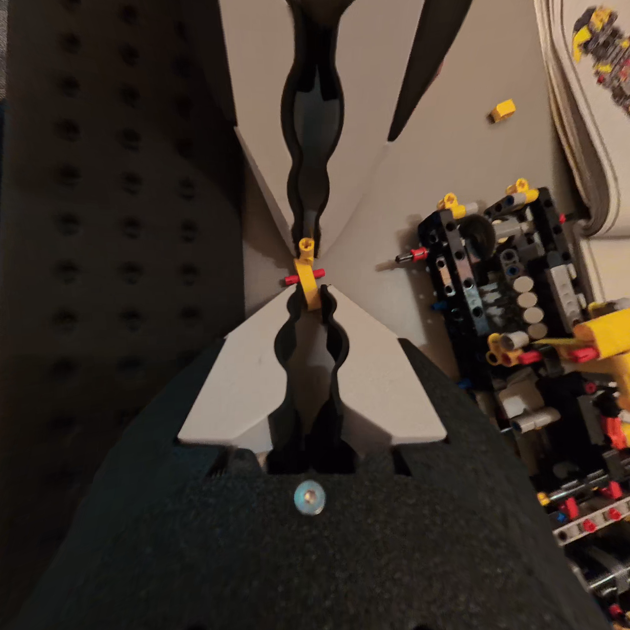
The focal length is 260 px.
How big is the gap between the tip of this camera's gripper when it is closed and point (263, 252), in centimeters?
3.6

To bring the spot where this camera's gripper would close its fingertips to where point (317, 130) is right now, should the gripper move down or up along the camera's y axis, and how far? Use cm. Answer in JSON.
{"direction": "up", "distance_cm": 10.1}

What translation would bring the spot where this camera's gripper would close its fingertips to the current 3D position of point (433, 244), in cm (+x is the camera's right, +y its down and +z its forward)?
(7.0, -2.6, 0.3)

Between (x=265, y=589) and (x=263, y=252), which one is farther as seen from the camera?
(x=263, y=252)

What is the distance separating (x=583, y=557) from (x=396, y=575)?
0.636 ft

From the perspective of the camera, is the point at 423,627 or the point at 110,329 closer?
the point at 423,627

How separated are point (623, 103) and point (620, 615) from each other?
1.035 feet

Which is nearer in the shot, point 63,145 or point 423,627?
point 423,627

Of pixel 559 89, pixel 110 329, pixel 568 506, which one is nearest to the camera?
pixel 110 329

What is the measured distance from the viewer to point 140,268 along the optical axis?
121mm

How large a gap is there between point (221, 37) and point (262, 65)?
0.015 metres

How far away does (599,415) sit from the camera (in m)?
0.140

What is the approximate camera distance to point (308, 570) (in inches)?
1.62

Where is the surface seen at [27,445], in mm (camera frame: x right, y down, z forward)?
(-114, 52, 104)

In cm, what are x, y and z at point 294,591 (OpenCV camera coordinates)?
(-0.3, 4.1, 3.9)

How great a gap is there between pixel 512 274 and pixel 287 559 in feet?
0.523

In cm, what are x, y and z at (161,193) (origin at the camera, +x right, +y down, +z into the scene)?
(-7.3, -5.8, 12.7)

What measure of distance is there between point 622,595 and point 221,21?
0.317m

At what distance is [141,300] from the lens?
12.0 centimetres

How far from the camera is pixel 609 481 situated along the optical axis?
4.89 inches

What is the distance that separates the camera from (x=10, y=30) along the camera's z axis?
118 millimetres

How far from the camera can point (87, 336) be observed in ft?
0.370

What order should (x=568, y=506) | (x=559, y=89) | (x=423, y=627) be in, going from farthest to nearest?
1. (x=559, y=89)
2. (x=568, y=506)
3. (x=423, y=627)

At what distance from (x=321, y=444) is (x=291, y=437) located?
0.057 feet

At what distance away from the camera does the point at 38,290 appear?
0.363 ft

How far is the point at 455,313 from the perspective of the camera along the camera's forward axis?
6.17 inches

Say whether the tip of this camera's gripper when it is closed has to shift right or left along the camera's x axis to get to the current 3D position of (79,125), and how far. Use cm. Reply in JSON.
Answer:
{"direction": "left", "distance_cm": 10.6}
